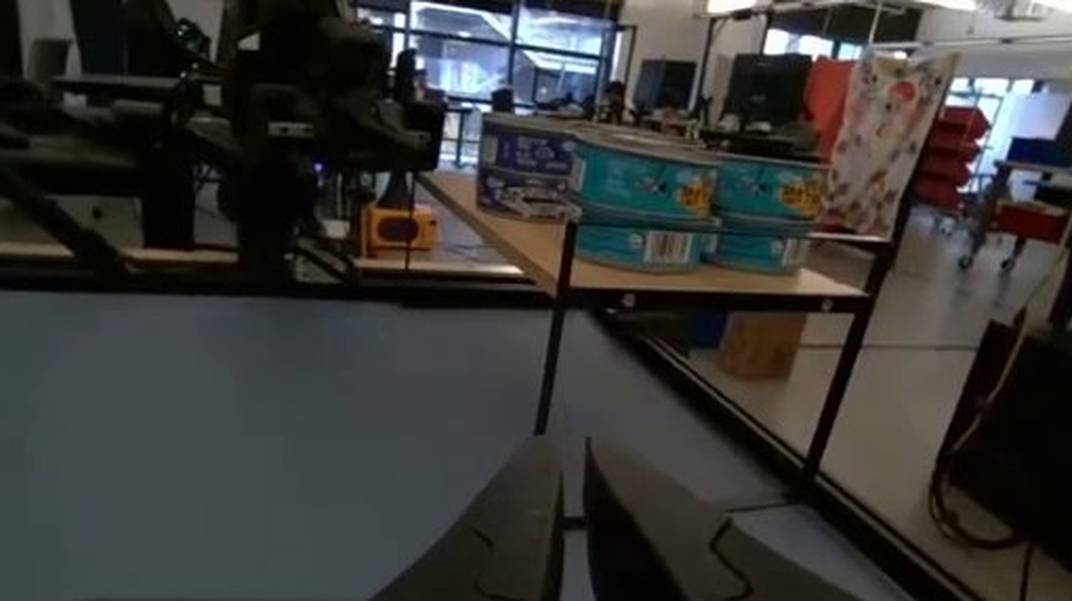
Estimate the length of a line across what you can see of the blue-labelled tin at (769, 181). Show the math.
True span ≈ 3.1 cm
Endpoints: (766, 216), (772, 161)
Span in pixels = √((772 - 766)² + (216 - 161)²) = 55 px
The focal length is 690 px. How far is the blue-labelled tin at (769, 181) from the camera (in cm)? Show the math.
Depth = focal length × true span / span in pixels = 690 × 3.1 / 55 = 38.9 cm
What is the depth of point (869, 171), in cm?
577.2
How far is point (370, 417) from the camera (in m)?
0.494
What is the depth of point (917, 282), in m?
4.688
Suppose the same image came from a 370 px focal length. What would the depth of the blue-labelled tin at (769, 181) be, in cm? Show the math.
Depth = focal length × true span / span in pixels = 370 × 3.1 / 55 = 20.9 cm
